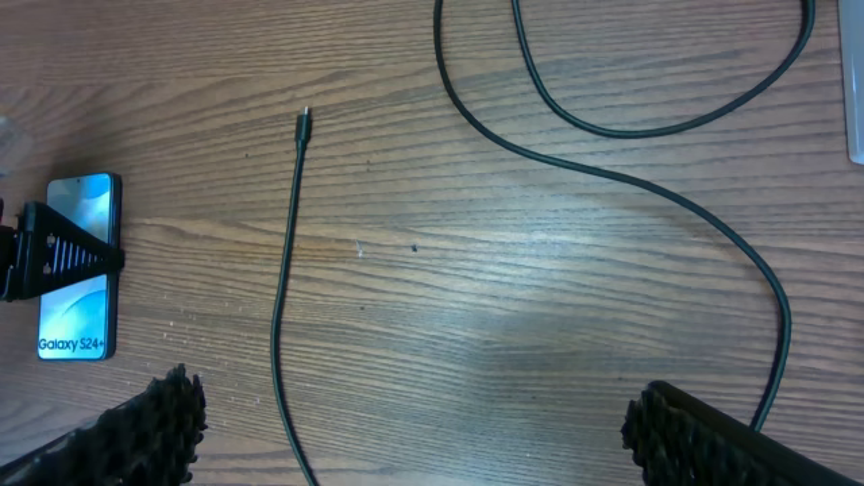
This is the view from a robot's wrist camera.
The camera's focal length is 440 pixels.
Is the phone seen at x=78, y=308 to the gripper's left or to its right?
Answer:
left
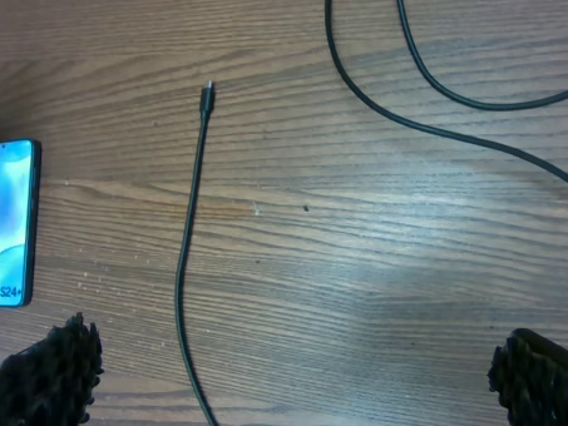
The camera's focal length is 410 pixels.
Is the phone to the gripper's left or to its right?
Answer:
left
